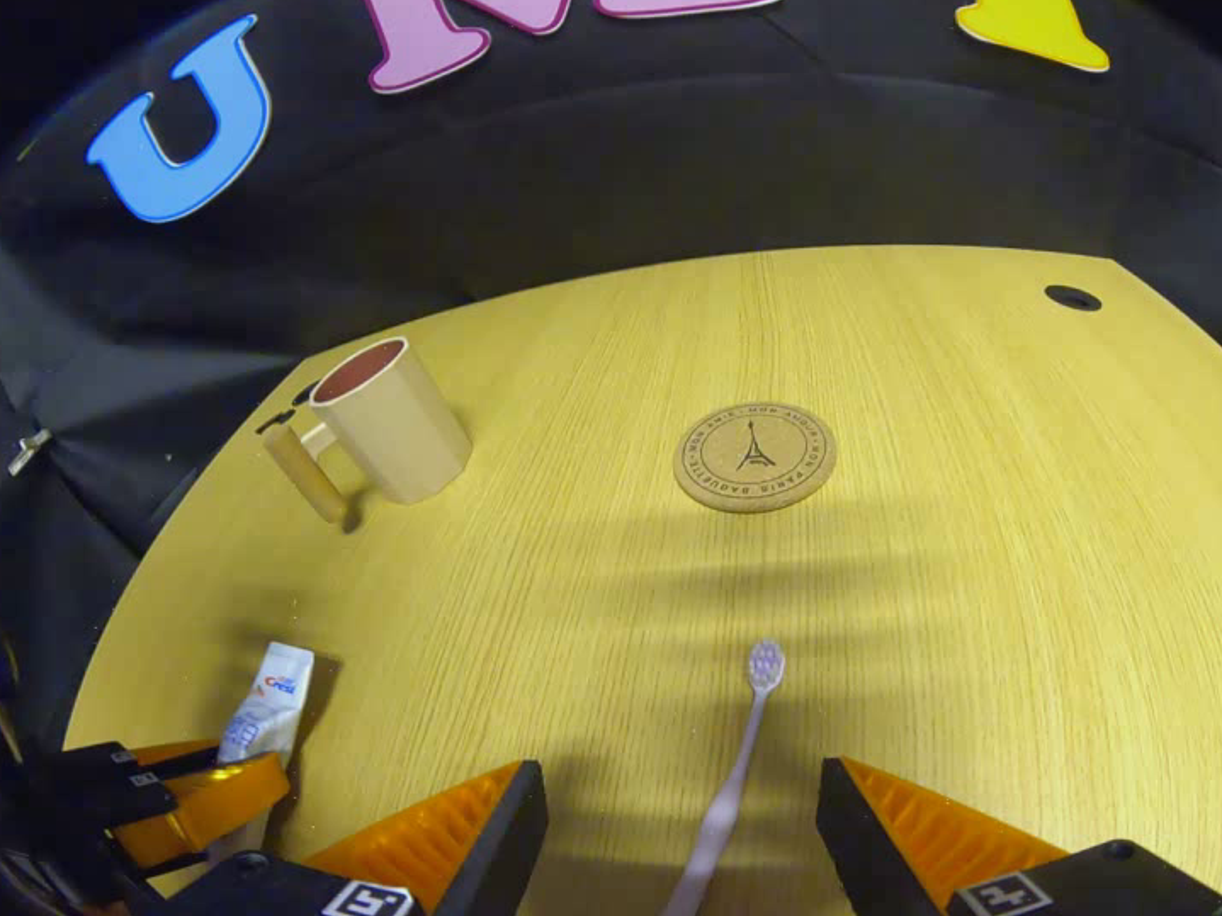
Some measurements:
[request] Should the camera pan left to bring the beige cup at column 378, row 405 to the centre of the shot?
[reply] Yes.
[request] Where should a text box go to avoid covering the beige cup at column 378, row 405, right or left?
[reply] Right.
